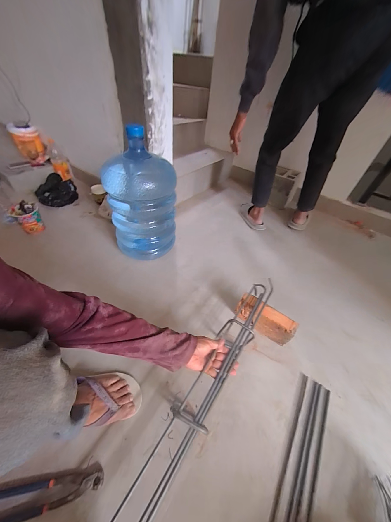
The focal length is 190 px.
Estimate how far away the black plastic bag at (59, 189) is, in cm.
105.2
